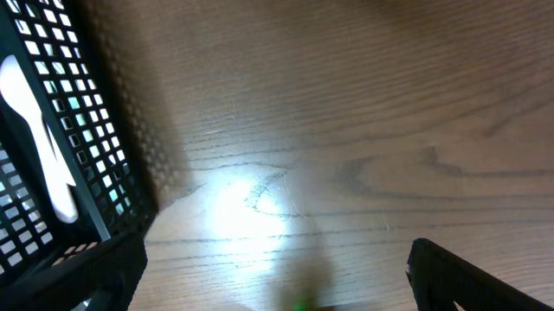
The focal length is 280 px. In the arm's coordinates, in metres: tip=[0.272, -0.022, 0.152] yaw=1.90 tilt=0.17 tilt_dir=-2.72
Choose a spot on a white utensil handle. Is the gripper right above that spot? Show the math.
White utensil handle: pixel (35, 130)
Going straight down, the gripper lands at: (278, 145)
Error right in the image ≈ -0.219 m
Error up in the image ≈ 0.015 m
Image right, in the arm's axes = (cos(yaw), sin(yaw)) = (cos(1.90), sin(1.90)) = (-0.323, 0.946)
Image up, in the arm's axes = (-sin(yaw), cos(yaw)) = (-0.946, -0.323)
Move = error right · image right + error up · image up = -0.219 · (-0.323, 0.946) + 0.015 · (-0.946, -0.323) = (0.057, -0.212) m
New position = tip + move = (0.272, -0.022) + (0.057, -0.212) = (0.329, -0.234) m
Length of the move = √(0.057² + (-0.212)²) = 0.220 m
Lined up (within 0.02 m)? 0.220 ≥ 0.02, so no
